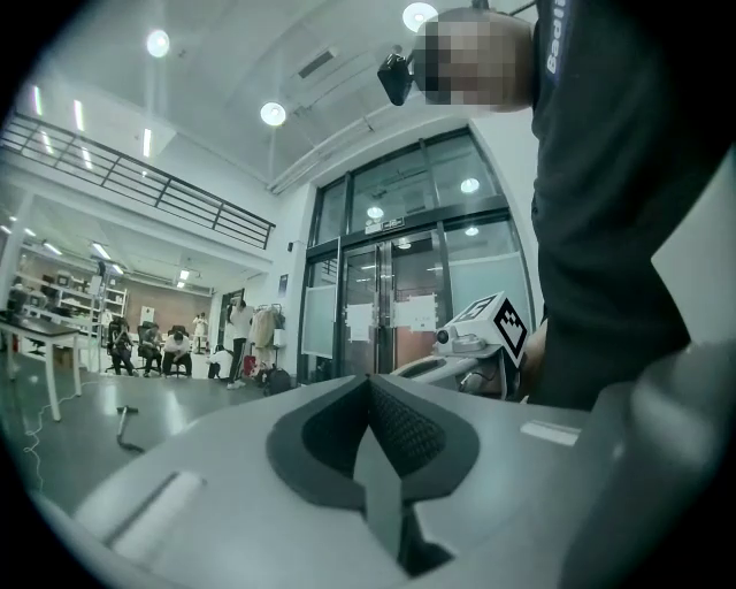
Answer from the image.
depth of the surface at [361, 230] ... 107.7in.
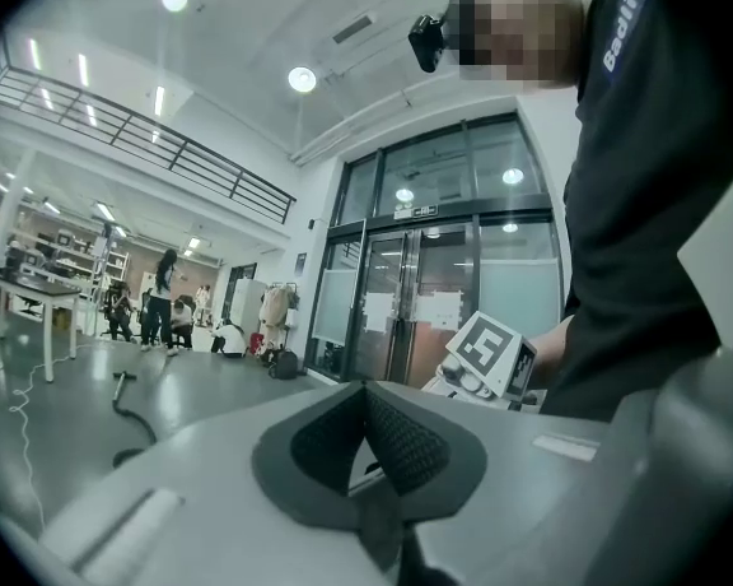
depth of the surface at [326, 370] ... 123.1in.
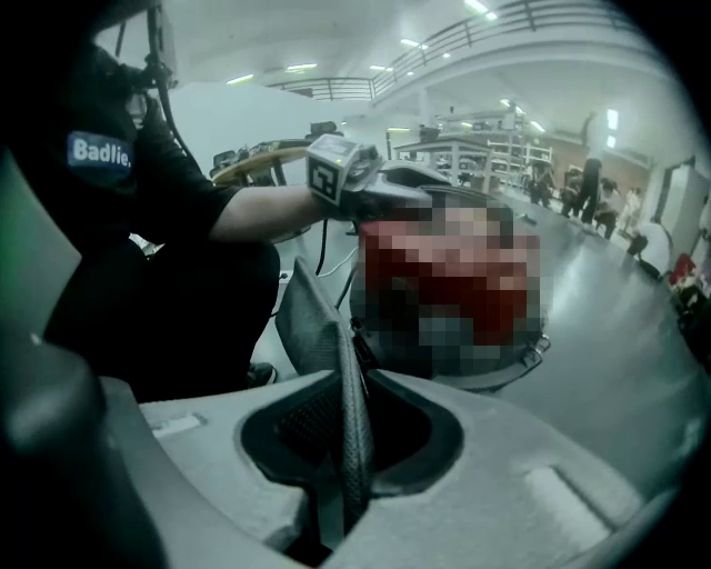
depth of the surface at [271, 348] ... 22.4in.
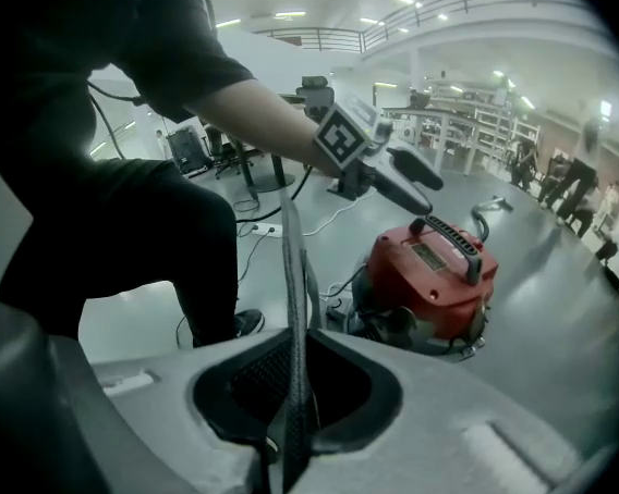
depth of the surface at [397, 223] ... 37.9in.
